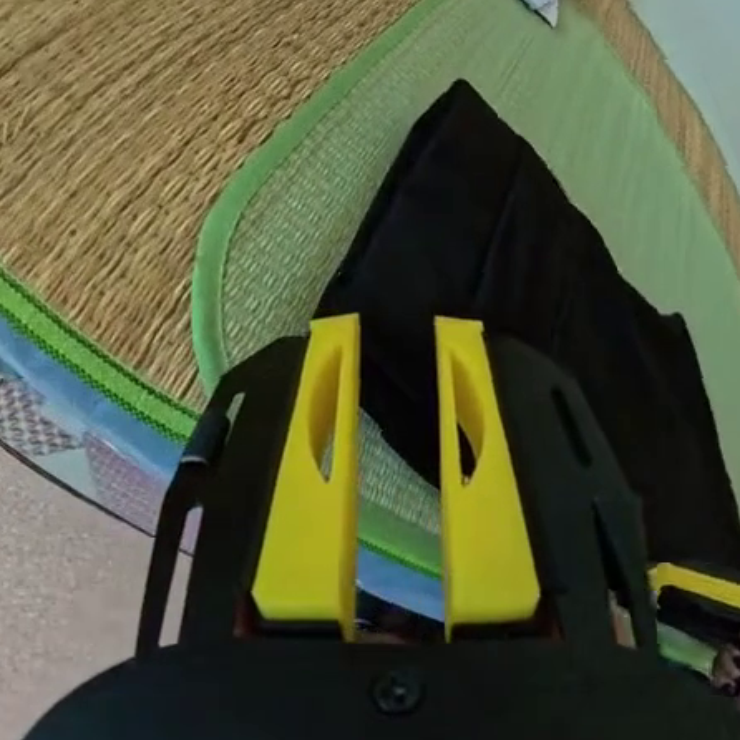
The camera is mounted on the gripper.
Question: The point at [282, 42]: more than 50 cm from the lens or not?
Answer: No.

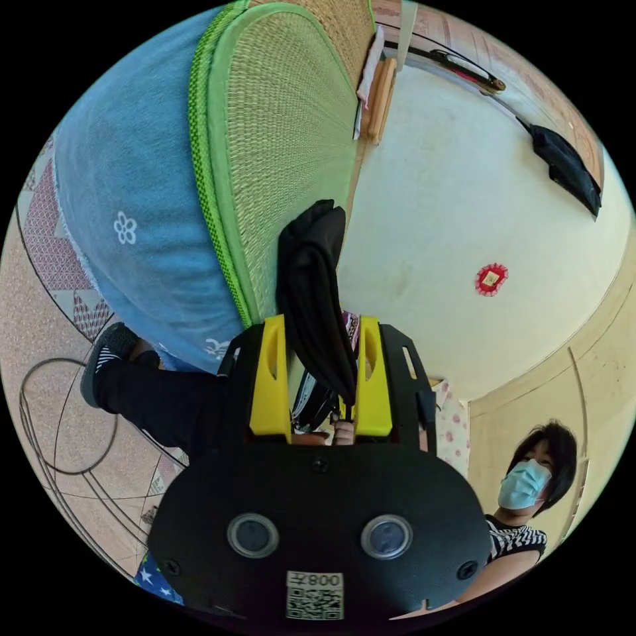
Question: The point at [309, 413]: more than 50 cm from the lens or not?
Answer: Yes.

